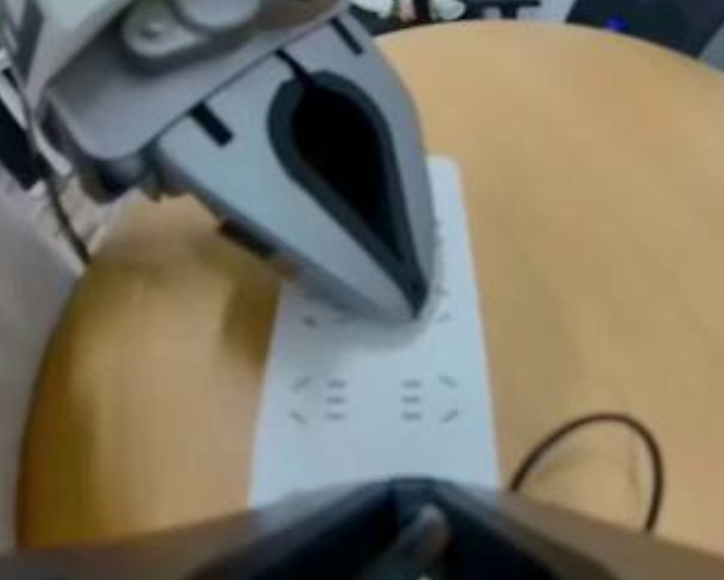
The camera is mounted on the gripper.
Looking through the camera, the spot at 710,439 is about 0.125 metres away.
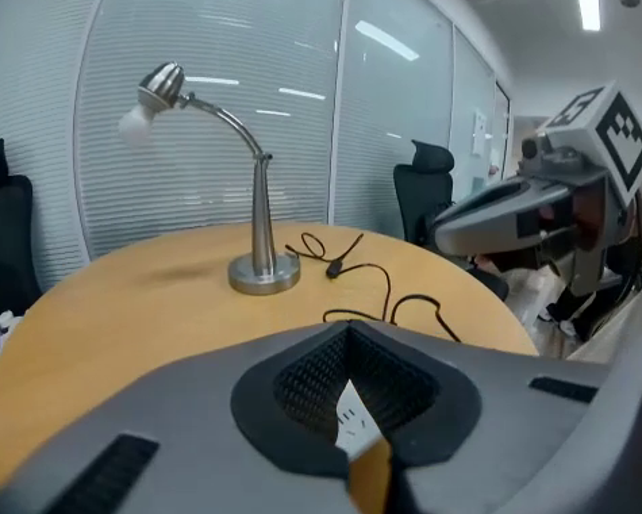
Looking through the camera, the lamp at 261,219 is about 0.370 metres away.
